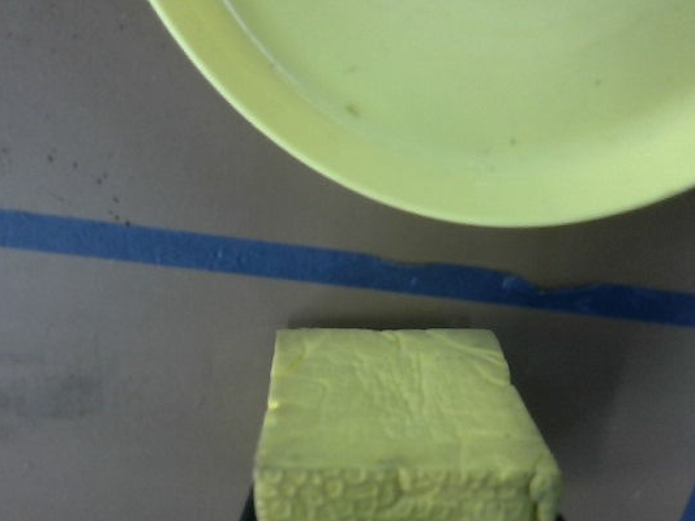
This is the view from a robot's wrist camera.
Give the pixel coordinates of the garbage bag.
No garbage bag in view, so I can't say.

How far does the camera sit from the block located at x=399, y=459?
4.6 inches from the camera.

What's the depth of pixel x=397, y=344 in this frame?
It's about 6.1 inches away.

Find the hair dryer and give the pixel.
This photo doesn't show any hair dryer.

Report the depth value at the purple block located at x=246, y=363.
No purple block in view, so I can't say.

